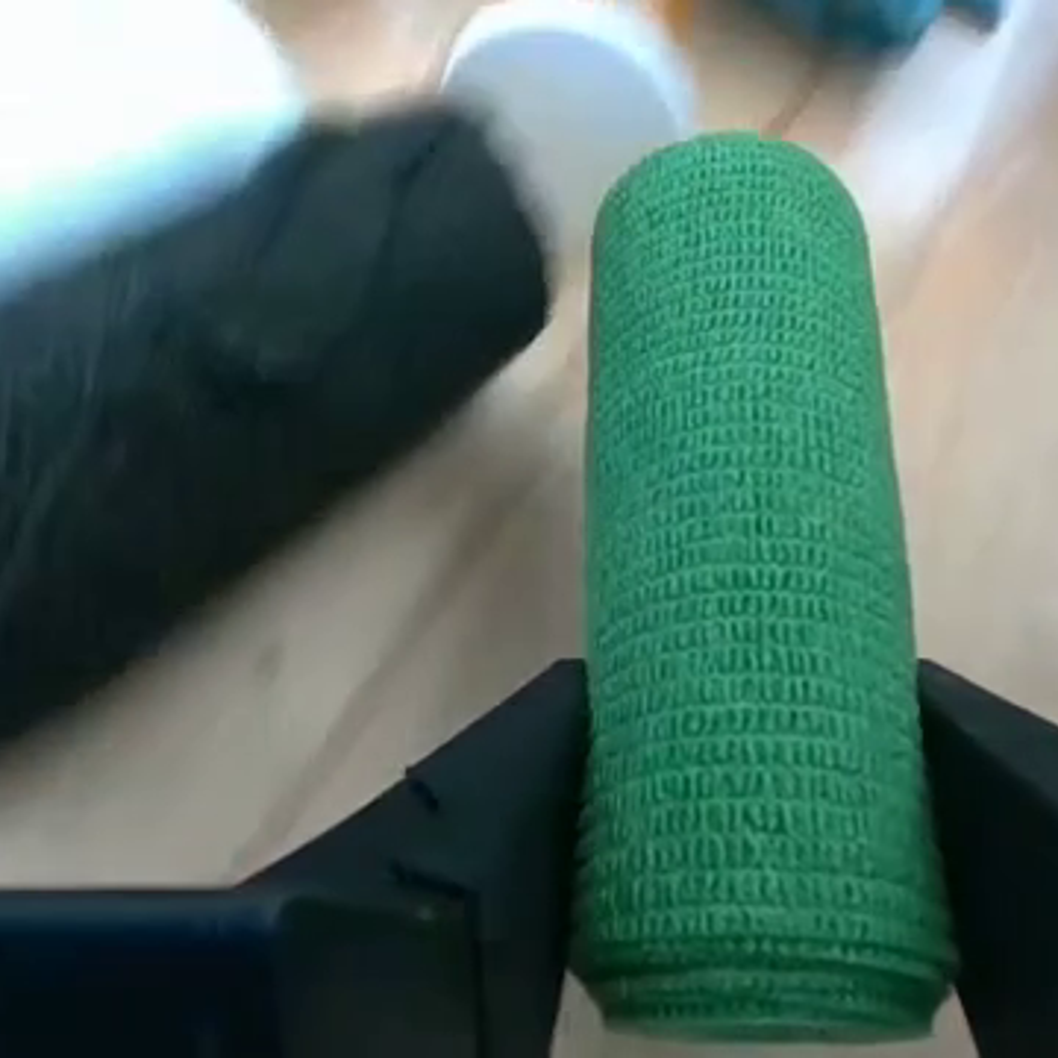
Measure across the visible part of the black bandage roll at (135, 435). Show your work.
Actual size ~ 3.8 cm
Edges: (52, 279), (216, 585)
Size in the image = sqrt((216 - 52)**2 + (585 - 279)**2) = 347 px
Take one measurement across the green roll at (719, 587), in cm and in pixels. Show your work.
Actual size ~ 3.2 cm
Edges: (586, 587), (906, 587)
Size in the image = 906 - 586 = 320 px
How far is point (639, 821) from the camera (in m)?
0.081
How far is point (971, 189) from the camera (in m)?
0.268
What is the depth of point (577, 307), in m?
0.185
